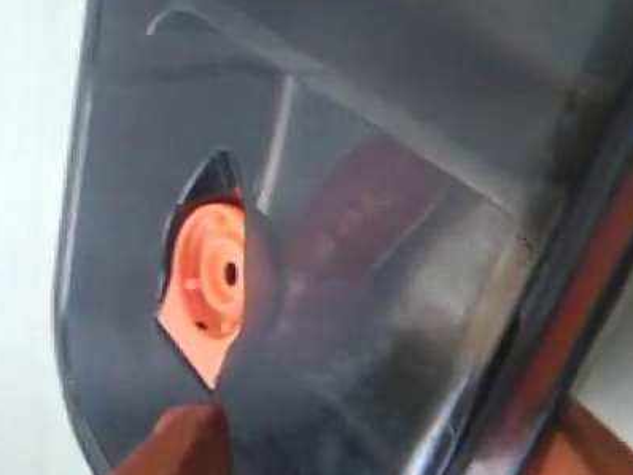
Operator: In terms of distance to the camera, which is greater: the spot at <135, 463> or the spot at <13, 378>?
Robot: spot at <13, 378>
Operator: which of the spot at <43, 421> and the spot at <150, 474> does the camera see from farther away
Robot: spot at <43, 421>
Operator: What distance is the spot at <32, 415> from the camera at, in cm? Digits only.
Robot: 45.2
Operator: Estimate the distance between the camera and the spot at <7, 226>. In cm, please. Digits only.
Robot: 43.1
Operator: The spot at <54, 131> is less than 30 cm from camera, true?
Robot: nope
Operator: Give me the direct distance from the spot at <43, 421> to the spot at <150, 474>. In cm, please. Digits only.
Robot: 37.9
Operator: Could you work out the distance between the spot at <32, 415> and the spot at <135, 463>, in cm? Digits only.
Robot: 38.7
